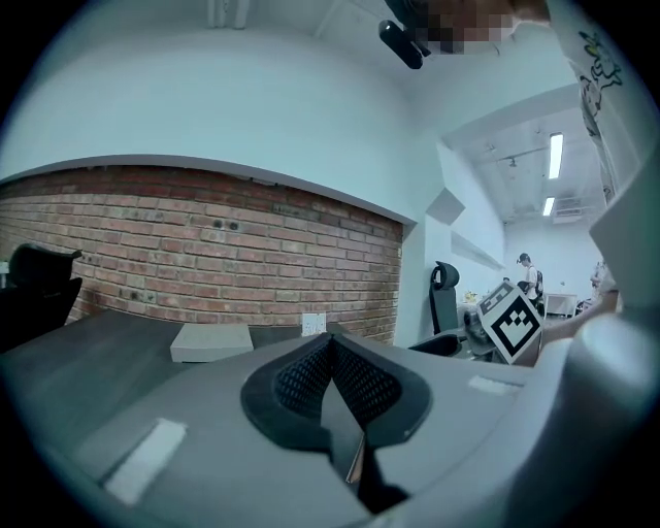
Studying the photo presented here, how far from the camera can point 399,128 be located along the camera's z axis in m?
0.913

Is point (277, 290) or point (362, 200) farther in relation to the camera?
point (362, 200)

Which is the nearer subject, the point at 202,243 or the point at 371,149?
the point at 202,243

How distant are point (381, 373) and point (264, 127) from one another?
841mm

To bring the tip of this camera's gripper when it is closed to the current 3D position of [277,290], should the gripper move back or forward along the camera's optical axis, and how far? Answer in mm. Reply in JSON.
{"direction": "forward", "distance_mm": 582}

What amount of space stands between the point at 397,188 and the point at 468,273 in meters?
1.842

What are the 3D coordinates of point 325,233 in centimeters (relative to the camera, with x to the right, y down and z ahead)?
(-3.4, -14.8, 79.9)

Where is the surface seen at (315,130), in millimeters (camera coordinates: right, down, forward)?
(-82, -637, 619)

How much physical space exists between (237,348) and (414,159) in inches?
58.07

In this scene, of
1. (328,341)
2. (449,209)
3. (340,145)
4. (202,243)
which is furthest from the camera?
(449,209)

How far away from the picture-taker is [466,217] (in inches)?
56.04

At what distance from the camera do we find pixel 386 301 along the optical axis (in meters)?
0.999

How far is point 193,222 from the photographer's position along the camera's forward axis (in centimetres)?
52.3

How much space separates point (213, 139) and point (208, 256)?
48.0 centimetres

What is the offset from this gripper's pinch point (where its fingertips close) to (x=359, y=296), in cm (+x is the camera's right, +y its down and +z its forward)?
(15.4, 15.1, 78.8)

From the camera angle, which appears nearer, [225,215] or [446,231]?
[225,215]

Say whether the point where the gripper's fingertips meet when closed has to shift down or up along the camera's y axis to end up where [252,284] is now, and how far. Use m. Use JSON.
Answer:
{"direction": "down", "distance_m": 0.044}

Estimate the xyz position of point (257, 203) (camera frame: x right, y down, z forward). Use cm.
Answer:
(-34.0, -26.6, 64.6)

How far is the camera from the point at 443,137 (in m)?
0.849

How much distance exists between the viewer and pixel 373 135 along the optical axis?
78.9cm

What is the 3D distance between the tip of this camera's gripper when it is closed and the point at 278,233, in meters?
0.662

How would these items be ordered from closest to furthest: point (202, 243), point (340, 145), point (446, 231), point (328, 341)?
point (328, 341) → point (202, 243) → point (340, 145) → point (446, 231)

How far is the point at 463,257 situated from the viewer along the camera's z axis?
5.432 ft

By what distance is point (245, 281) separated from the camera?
24.73 inches

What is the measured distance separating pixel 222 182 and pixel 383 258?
982 mm

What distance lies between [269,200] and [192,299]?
55.9 centimetres

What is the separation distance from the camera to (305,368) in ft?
0.253
